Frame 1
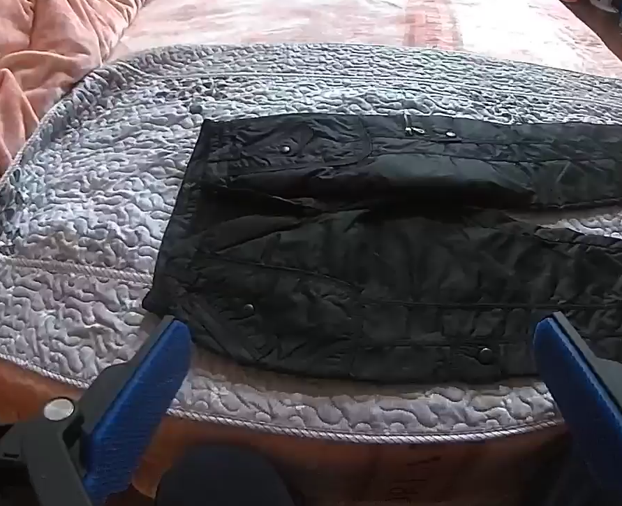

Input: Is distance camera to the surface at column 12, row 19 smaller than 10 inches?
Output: nope
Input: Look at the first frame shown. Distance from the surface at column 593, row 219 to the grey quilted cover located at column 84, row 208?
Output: ~29.8 inches
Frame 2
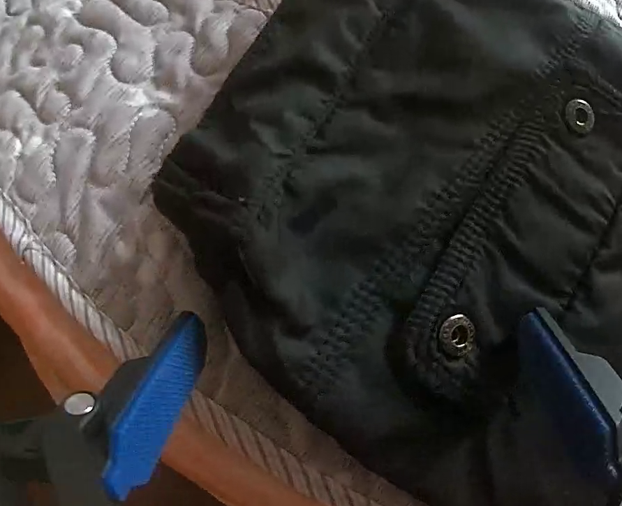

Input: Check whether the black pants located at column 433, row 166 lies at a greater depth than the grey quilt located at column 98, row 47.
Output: nope
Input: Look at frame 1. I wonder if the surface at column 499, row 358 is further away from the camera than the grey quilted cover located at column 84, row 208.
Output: nope
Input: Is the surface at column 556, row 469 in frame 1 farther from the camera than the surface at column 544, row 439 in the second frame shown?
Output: yep
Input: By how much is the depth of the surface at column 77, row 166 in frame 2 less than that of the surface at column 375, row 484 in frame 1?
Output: 11.4 inches
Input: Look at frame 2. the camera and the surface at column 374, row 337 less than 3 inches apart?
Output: nope
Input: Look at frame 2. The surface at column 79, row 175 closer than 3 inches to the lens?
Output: nope
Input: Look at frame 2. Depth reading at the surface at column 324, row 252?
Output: ~4.5 inches
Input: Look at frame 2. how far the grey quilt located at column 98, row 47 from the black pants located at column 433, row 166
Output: ~6.2 inches
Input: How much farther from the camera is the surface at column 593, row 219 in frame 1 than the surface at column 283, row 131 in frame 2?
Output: 16.6 inches
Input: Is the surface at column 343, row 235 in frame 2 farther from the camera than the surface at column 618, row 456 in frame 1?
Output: yep
